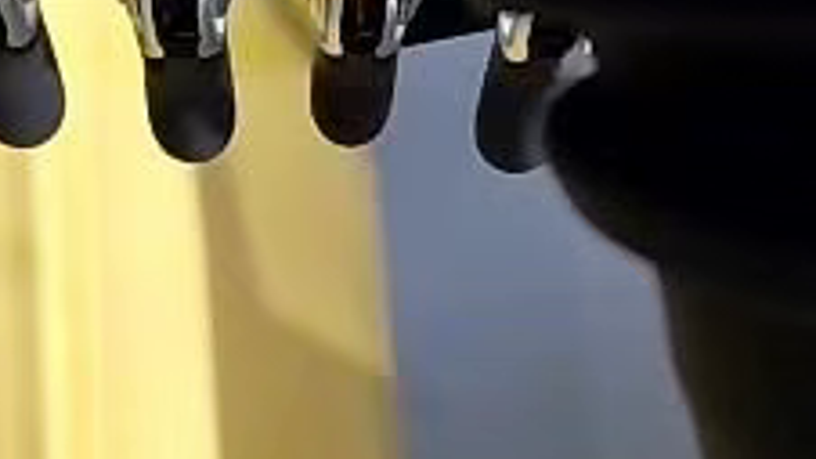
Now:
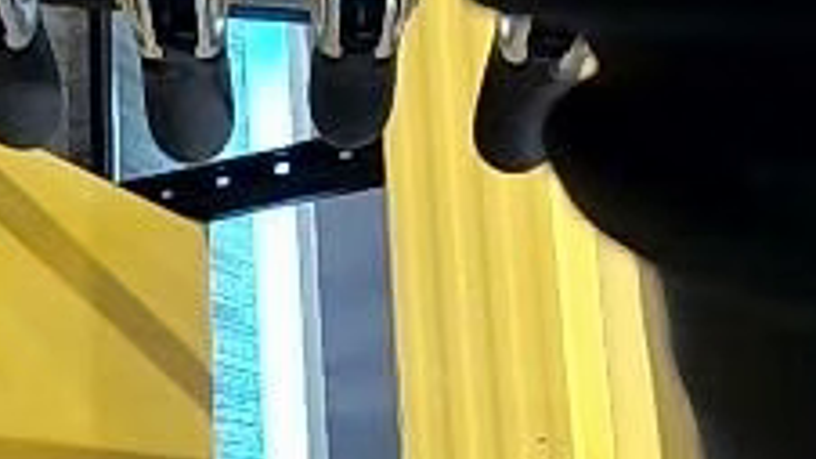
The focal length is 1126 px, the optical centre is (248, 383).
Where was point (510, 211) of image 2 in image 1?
out of view
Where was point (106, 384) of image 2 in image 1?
out of view
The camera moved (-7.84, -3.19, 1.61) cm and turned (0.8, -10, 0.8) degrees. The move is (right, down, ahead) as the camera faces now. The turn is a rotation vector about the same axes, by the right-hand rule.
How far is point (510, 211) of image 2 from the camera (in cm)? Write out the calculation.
In image 1: out of view, so can't triangulate
Depth: about 27.3 cm
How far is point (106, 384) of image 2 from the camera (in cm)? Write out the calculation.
In image 1: out of view, so can't triangulate
Depth: about 64.2 cm
